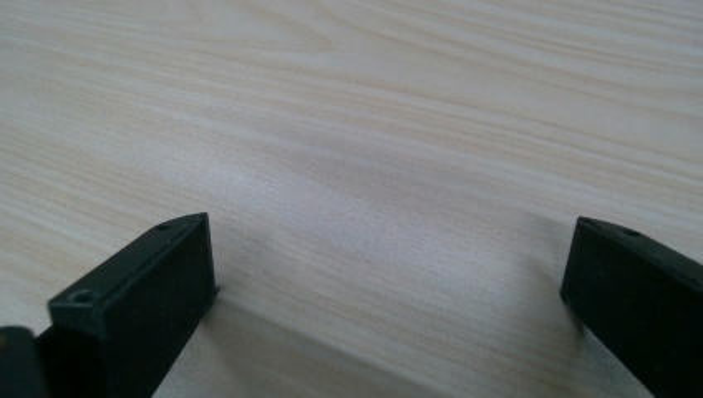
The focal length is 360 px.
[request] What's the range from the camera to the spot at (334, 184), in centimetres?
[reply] 11 cm
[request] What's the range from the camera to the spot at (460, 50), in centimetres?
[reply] 14 cm
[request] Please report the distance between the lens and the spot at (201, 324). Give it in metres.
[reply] 0.10 m
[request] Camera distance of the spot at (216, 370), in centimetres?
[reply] 9 cm
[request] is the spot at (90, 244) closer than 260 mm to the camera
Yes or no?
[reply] Yes
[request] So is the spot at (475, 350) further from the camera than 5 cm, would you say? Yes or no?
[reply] Yes
